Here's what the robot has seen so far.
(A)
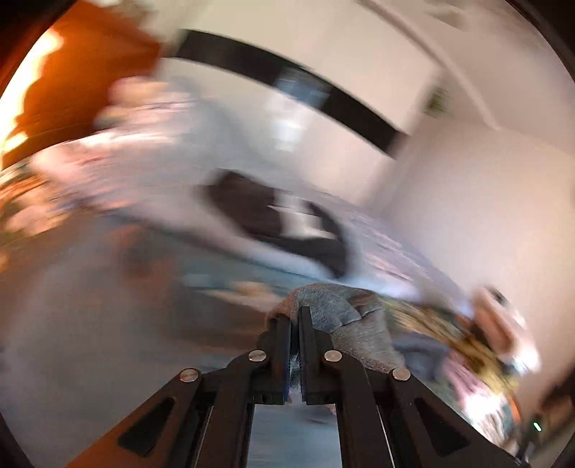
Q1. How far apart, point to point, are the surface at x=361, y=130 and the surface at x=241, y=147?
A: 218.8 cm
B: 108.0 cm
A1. B: 108.0 cm

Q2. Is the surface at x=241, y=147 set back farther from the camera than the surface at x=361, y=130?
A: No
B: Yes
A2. A: No

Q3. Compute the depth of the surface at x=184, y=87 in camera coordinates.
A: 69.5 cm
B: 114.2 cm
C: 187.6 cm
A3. A: 69.5 cm

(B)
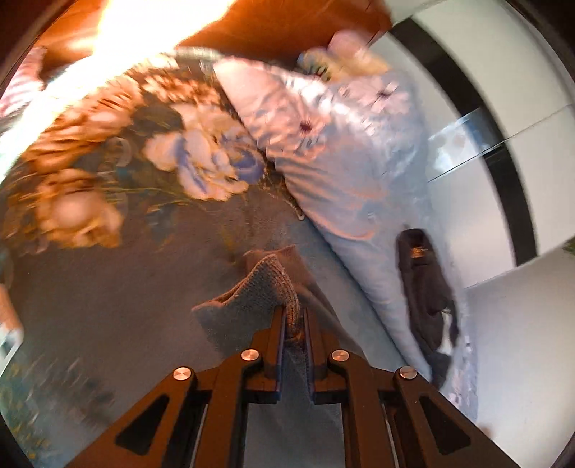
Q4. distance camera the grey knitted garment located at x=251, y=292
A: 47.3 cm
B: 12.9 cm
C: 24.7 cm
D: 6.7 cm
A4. B: 12.9 cm

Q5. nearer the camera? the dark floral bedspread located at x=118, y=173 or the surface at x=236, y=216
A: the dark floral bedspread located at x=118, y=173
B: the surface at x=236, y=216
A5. A: the dark floral bedspread located at x=118, y=173

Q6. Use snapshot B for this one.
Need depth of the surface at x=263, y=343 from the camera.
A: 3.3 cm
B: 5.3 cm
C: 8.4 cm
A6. C: 8.4 cm

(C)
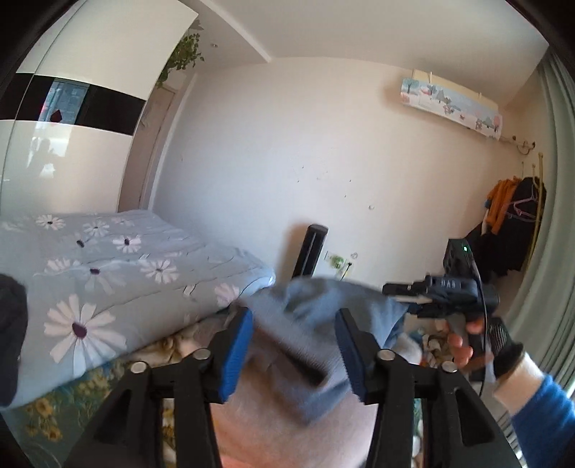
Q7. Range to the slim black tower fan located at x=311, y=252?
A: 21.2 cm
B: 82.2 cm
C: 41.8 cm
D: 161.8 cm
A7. D: 161.8 cm

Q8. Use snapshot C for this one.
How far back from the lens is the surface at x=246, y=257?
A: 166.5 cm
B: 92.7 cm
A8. B: 92.7 cm

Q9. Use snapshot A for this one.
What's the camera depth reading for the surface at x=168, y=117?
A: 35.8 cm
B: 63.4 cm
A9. B: 63.4 cm

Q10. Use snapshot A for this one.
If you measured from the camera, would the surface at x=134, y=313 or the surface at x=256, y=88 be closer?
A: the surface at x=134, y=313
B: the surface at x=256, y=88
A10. A: the surface at x=134, y=313

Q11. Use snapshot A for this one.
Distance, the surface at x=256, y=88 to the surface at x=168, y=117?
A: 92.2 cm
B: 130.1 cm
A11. A: 92.2 cm

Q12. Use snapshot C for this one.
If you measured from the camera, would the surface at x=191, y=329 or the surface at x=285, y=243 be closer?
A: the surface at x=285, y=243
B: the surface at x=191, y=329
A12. B: the surface at x=191, y=329

